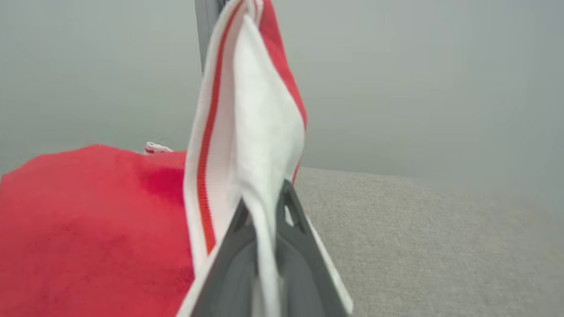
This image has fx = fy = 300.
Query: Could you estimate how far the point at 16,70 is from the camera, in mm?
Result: 555 millimeters
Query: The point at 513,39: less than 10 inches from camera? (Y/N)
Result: N
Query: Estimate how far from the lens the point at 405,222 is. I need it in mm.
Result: 268 millimeters
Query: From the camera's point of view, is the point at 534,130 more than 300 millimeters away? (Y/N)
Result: Y
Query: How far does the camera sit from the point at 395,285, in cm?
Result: 21 centimeters
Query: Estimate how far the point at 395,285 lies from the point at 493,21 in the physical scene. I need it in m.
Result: 0.44 meters
